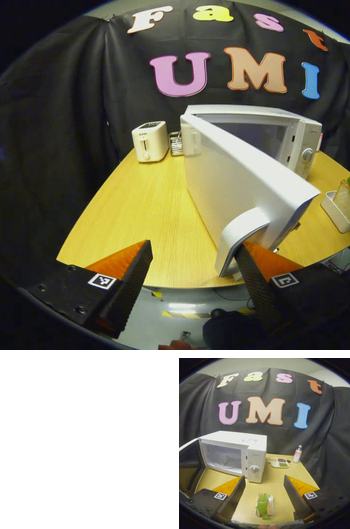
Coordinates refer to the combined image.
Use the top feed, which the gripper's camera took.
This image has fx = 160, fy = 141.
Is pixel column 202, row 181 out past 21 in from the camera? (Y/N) N
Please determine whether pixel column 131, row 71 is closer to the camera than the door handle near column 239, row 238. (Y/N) N
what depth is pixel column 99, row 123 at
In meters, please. It's roughly 0.748 m from the lens.
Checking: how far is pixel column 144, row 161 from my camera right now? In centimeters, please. It's about 65.2 cm away.
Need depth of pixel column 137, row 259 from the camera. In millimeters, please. Depth: 105 mm.
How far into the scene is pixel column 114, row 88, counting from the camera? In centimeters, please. It's roughly 68.4 cm from the lens.
